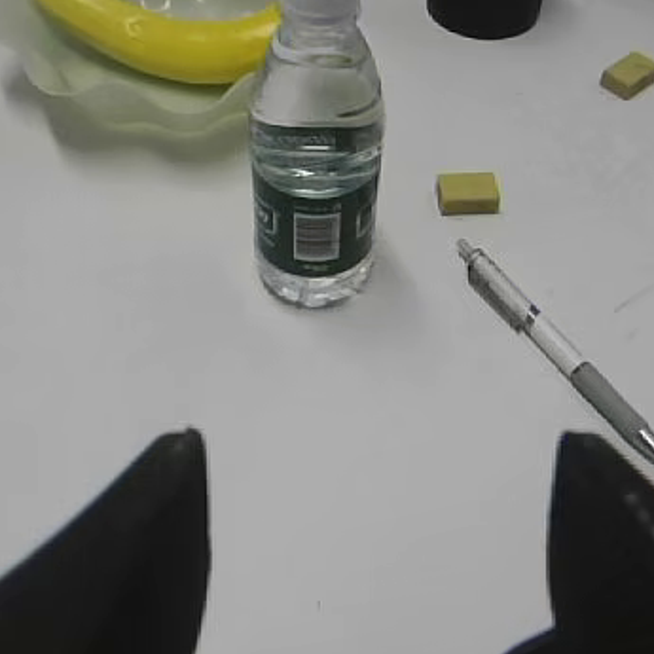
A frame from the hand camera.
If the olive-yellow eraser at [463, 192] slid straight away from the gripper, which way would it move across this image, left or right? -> right
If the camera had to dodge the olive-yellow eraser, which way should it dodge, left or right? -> left
